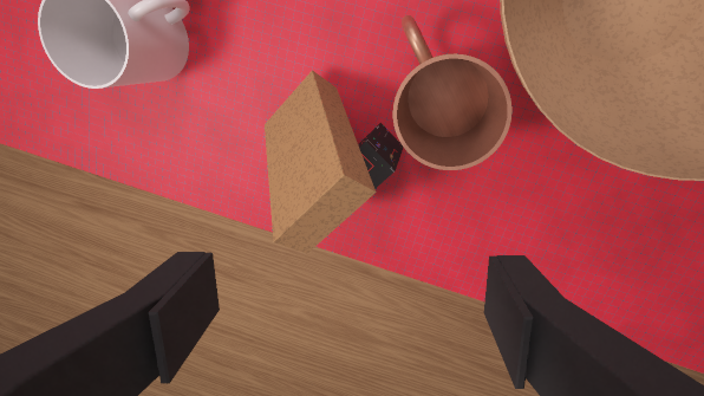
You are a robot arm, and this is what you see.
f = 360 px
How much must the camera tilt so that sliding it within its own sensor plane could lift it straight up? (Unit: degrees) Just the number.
64
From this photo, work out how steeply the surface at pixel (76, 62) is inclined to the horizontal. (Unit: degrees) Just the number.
90
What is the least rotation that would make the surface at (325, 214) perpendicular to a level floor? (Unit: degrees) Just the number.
56
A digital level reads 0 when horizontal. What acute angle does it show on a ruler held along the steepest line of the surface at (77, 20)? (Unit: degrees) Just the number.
90
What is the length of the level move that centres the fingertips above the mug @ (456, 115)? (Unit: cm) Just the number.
4.8
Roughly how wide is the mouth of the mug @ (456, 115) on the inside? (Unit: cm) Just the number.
7.7
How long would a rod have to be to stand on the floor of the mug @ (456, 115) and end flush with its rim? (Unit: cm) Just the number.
9.0
